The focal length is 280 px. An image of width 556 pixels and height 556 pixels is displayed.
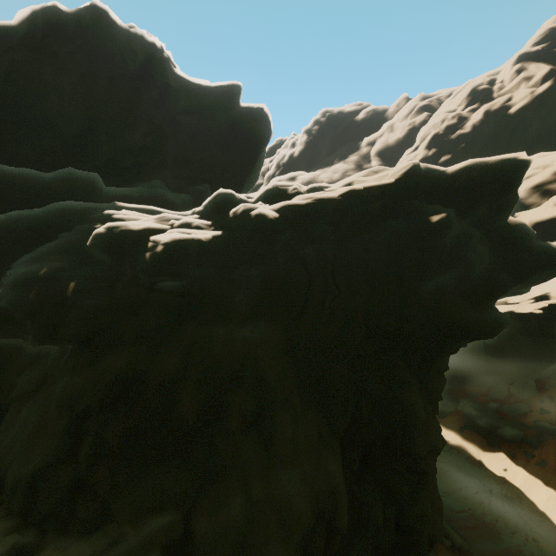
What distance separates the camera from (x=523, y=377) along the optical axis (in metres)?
23.0

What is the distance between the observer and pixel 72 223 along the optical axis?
1232 centimetres

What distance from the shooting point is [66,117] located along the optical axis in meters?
28.2

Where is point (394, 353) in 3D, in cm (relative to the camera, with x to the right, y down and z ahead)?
(456, 293, 1085)

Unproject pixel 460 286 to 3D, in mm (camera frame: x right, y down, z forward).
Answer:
(7107, 321, 10805)

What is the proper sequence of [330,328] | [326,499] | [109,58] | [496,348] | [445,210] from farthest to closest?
[109,58] → [496,348] → [330,328] → [445,210] → [326,499]

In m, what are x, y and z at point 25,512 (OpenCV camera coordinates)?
(-6.22, 5.77, 6.85)

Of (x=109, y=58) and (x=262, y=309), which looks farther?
(x=109, y=58)

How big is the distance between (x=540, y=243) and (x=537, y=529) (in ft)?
51.7

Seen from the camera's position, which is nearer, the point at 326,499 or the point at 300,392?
the point at 326,499

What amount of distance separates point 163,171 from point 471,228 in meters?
30.2

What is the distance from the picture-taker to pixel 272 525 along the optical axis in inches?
270

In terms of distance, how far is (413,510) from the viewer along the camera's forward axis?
9.56 metres

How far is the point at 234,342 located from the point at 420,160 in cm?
5572

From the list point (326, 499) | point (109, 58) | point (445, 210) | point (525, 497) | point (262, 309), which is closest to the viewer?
point (326, 499)

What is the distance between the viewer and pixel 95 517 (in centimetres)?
683

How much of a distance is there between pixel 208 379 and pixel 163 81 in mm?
37674

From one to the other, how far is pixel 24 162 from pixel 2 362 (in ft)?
84.6

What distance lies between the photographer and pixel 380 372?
10.6 meters

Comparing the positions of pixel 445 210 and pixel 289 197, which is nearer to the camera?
pixel 445 210

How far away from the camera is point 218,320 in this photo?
1081 cm

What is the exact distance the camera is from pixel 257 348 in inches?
405

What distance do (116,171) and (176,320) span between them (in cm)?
2857
